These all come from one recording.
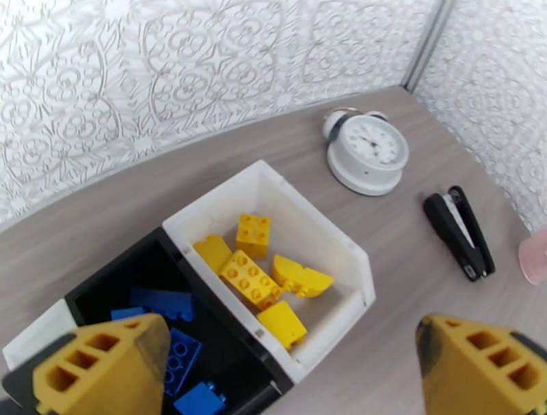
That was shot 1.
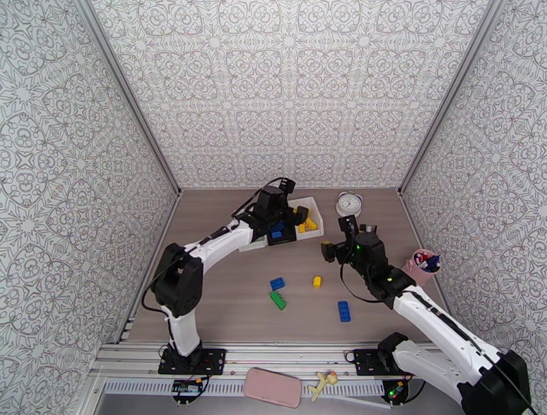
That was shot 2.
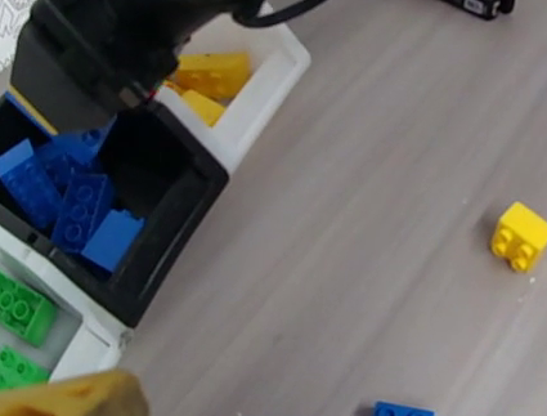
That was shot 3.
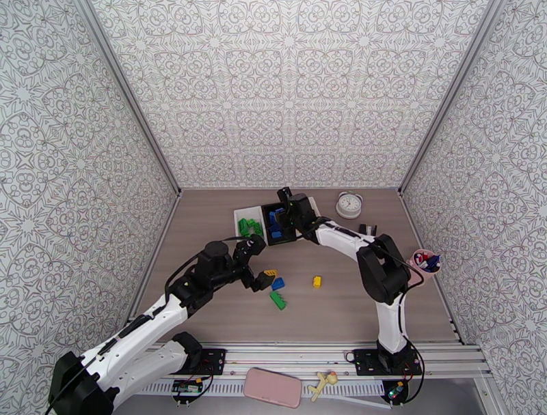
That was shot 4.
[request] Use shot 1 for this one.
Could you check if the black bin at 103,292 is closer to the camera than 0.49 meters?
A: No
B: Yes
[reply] B
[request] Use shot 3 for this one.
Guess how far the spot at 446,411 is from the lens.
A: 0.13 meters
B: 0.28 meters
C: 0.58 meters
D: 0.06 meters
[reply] B
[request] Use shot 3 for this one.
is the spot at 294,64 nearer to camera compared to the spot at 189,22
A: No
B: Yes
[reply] A
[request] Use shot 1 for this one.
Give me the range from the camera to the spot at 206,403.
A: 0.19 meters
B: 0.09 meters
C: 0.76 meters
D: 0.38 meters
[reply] A
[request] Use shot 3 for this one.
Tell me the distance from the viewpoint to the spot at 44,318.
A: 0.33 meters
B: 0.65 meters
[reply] A
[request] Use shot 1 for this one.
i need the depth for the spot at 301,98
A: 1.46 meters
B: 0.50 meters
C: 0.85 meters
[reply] B
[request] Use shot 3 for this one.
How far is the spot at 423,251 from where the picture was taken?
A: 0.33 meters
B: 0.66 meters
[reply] A
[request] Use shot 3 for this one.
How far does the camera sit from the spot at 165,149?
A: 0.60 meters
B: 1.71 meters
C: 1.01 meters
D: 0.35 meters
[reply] D
